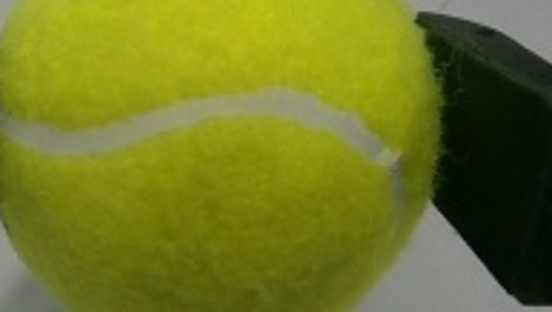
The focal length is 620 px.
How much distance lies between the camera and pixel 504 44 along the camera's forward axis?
0.102 m

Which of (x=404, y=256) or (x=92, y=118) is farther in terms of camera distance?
(x=404, y=256)

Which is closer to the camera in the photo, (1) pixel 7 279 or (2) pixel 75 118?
(2) pixel 75 118

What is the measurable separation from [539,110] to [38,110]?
6.6 centimetres

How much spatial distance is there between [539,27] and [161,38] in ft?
0.577

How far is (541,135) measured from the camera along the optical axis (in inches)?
3.41

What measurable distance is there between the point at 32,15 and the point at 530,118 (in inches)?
2.75

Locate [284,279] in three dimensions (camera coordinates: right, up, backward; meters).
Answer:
(0.001, -0.016, -0.085)

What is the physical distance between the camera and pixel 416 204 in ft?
0.319

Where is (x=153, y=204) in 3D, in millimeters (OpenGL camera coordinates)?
(-16, -6, -79)

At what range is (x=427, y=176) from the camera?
0.099 m

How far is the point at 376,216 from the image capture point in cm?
8.9

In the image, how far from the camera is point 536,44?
0.715 ft

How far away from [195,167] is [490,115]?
1.75 inches

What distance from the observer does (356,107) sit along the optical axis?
8.4cm

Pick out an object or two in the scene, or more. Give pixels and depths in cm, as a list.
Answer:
- tennis ball [210, 121]: 7.8 cm

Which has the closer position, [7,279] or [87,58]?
[87,58]

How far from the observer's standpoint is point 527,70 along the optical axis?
0.307 feet
